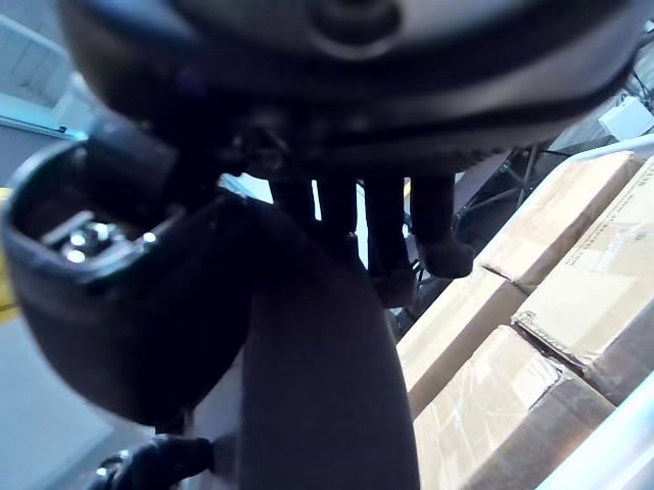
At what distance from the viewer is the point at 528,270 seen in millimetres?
411

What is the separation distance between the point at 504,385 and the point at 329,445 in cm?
32.4

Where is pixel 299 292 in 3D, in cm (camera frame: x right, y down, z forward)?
(-0.8, 1.0, 7.1)

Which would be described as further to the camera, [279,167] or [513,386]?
[513,386]

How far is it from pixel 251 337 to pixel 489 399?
0.34 m

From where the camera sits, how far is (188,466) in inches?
2.50

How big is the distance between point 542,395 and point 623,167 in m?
0.30

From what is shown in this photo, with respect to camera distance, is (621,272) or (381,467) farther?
(621,272)

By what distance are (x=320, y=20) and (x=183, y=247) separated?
4.2 cm

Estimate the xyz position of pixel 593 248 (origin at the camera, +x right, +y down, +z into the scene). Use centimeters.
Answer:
(28.2, -0.3, 33.8)

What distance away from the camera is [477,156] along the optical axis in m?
0.06

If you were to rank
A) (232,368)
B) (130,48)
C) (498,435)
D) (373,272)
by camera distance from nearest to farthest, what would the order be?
1. (130,48)
2. (232,368)
3. (373,272)
4. (498,435)

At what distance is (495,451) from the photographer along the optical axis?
0.27m

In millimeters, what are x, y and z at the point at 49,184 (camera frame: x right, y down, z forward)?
(-51, -12, 55)

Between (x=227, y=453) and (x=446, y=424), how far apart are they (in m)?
0.36

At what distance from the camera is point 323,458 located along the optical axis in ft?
0.20

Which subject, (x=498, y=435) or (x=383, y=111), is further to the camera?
(x=498, y=435)

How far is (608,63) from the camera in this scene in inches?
1.88

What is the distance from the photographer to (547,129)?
5.6cm

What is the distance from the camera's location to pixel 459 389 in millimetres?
369

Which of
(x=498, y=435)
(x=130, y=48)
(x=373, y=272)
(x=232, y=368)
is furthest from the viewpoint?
(x=498, y=435)

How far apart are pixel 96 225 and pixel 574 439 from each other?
0.34 metres

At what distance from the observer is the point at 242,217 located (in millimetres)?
68
